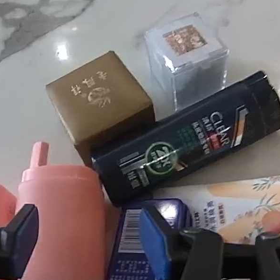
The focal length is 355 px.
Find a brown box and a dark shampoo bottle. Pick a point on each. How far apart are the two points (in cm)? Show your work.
Brown box: at (99, 99), depth ≈ 22.7 cm
Dark shampoo bottle: at (186, 142), depth ≈ 21.1 cm
Difference across the image ≈ 6.0 cm
Depth difference = 22.7 − 21.1 = 1.6 cm
Total distance = √(difference across the image² + depth difference²) = √(6.0² + 1.6²) = 6.2 cm
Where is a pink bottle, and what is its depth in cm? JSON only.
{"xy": [62, 227], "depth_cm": 18.3}
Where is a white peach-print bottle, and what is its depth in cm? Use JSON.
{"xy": [262, 203], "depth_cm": 18.6}
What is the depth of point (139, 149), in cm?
21.3
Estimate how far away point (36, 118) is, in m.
0.286
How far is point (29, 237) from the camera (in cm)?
11.5
